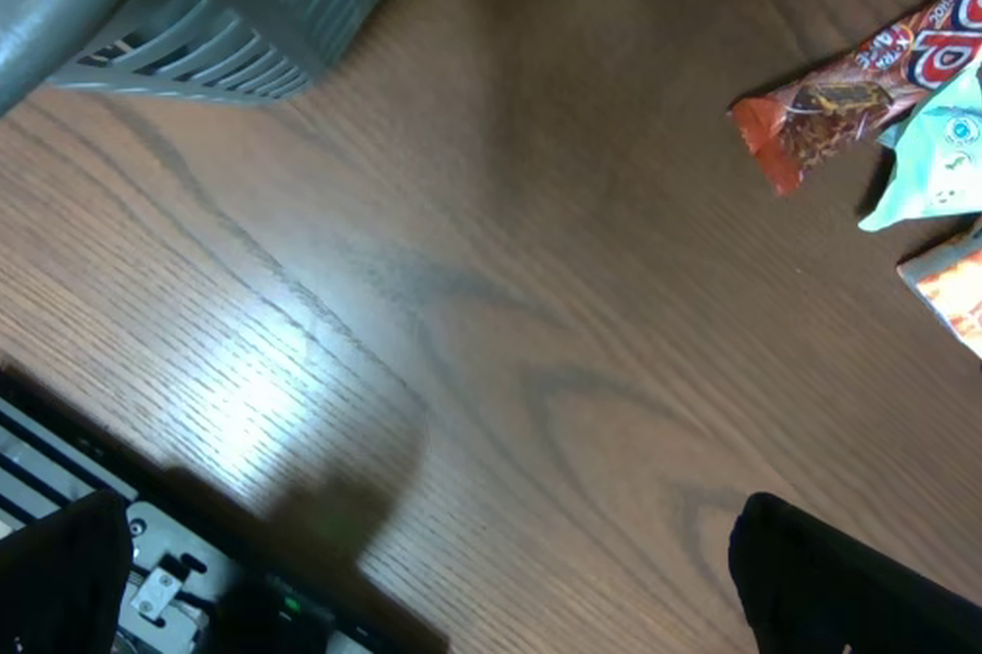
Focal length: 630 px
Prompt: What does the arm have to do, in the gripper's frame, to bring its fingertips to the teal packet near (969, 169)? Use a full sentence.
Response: Relative to the gripper's fingertips, the teal packet near (969, 169) is positioned 24.6 cm to the right, 0.4 cm up and 21.2 cm forward.

